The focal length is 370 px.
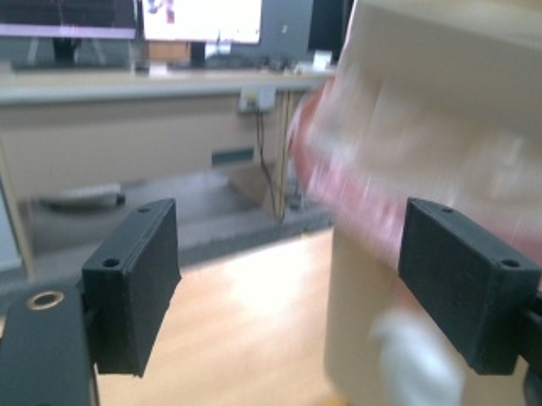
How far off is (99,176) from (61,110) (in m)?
0.277

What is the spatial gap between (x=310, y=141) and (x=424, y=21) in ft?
0.241

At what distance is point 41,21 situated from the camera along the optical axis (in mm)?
1403

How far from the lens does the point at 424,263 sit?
9.3cm

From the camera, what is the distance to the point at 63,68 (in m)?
1.406

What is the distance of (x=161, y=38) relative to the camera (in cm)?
164.3

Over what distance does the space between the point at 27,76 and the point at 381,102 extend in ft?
4.653

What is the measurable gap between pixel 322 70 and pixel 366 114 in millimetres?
1842

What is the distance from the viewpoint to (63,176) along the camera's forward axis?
4.330 ft

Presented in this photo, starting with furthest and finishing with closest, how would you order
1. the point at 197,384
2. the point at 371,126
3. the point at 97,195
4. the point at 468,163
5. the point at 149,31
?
the point at 97,195 → the point at 149,31 → the point at 197,384 → the point at 371,126 → the point at 468,163

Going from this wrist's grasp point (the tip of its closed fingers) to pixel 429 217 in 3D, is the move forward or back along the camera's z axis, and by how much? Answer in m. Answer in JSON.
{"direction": "back", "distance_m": 0.022}

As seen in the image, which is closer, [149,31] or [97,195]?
[149,31]

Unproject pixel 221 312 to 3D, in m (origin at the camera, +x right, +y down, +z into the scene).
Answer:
(-0.061, 0.133, 0.444)

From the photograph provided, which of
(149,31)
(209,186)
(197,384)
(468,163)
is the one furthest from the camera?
(209,186)

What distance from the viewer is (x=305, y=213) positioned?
2.018 m

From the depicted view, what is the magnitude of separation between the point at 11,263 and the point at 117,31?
3.425ft

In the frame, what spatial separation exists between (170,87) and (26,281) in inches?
36.17

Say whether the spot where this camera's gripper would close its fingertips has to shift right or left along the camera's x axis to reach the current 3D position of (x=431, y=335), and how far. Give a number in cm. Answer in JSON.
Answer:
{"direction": "right", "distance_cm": 5.6}

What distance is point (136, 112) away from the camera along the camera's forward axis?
135.5 cm

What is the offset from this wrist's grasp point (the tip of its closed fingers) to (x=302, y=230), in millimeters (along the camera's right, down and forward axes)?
(150, 132, 1734)

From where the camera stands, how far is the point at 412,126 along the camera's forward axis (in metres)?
0.176

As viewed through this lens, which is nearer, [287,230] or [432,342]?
[432,342]

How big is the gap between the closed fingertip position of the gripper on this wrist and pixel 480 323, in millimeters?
57

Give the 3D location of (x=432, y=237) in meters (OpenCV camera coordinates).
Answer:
(0.039, 0.008, 0.090)

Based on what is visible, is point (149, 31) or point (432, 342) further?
point (149, 31)

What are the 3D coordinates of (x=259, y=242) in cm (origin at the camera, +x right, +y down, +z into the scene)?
(-5.3, 18.5, 171.8)

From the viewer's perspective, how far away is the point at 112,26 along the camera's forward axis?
153.4cm
